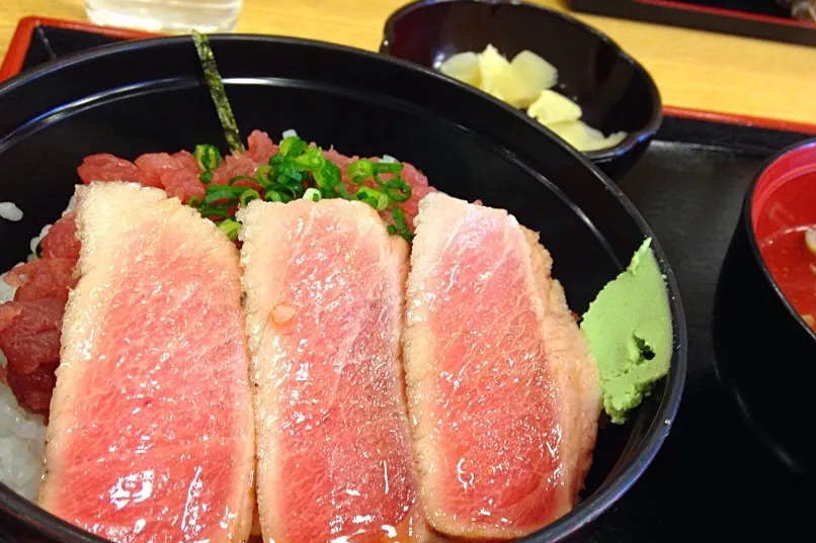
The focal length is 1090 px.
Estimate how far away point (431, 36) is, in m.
0.357
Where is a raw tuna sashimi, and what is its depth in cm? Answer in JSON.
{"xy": [152, 383], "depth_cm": 21.5}
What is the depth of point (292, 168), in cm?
24.8
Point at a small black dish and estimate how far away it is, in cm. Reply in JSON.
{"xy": [548, 38], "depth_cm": 36.6}
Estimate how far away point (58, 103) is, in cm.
25.0
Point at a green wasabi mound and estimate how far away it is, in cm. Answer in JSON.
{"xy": [631, 335], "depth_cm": 23.9}
